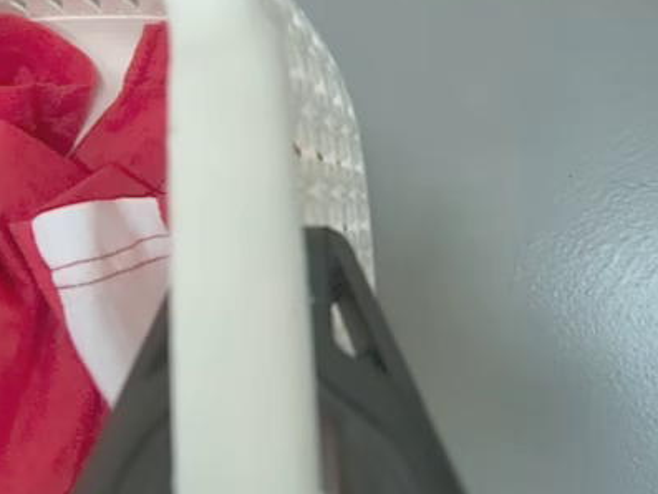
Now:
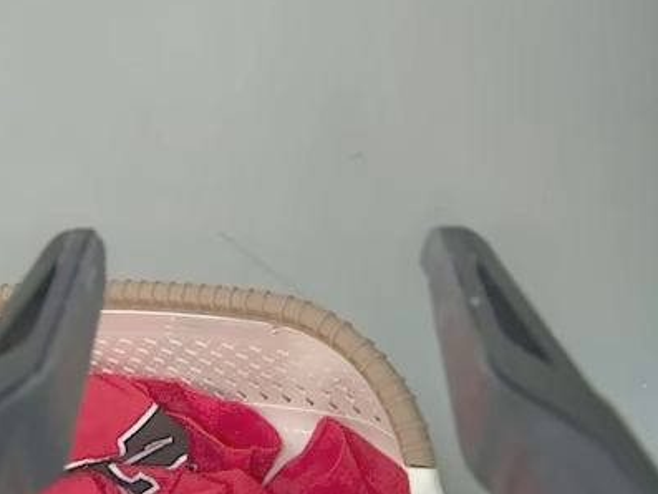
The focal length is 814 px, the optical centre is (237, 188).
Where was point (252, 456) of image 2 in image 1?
[33, 99]
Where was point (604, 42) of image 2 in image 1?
out of view
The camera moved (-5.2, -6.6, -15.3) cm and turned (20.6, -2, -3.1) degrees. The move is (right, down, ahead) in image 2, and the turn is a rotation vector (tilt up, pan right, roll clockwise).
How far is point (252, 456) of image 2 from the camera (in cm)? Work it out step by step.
Match in image 1: (33, 99)
Lens distortion: small
Corrected for the turn = (33, 99) rotated by (-20.6, 2, 3.1) degrees = (56, 385)
Parallax in x = 56 − 252 = -196 px
Pixels from centre = 56 − 237 = -181 px
Depth = (focal length × move right − pixels from centre × move ahead) / parallax = (814 × (-5.2) − (-181) × (-15.3)) / (-196) = (-4232.8 − 2769.3) / (-196) = -7002.1 / (-196) = 35.7 cm
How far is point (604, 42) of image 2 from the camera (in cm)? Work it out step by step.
Match in image 1: out of view, so can't triangulate
Estimated depth ≈ 39.6 cm
